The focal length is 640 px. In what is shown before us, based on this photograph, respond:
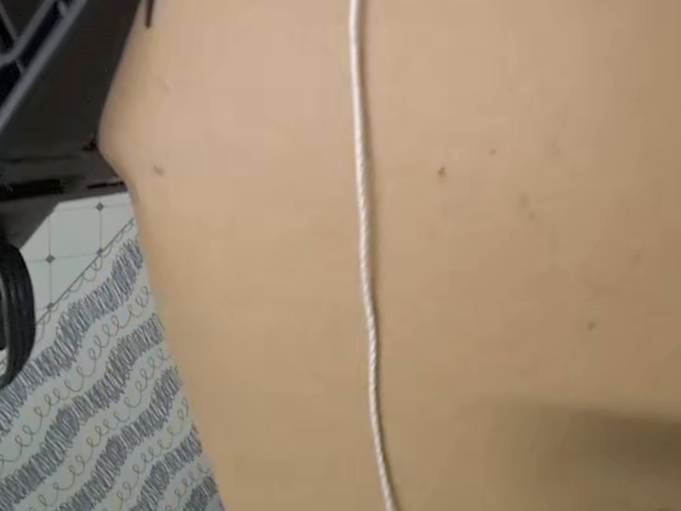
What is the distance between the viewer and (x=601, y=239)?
11.1cm

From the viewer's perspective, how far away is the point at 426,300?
0.451 feet

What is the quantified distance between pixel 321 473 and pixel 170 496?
630 millimetres

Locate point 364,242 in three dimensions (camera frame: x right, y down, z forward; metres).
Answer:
(0.006, -0.003, 0.140)

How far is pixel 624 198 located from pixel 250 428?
117mm

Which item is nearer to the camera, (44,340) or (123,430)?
(44,340)

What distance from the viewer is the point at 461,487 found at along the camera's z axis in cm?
15.3

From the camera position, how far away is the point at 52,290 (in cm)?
66.6

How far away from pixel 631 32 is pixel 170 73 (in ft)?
0.330

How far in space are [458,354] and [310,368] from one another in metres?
0.040

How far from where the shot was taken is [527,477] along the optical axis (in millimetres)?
142

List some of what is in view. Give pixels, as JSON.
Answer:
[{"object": "string", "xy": [356, 9]}]

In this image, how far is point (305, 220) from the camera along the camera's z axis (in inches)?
5.76

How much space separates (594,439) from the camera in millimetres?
129

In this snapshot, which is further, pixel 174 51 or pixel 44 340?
pixel 44 340

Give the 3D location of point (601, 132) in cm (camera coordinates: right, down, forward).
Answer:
(4.5, -2.0, 10.3)

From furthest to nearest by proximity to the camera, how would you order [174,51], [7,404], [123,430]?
[123,430]
[7,404]
[174,51]

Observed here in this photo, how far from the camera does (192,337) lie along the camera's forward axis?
0.592 ft
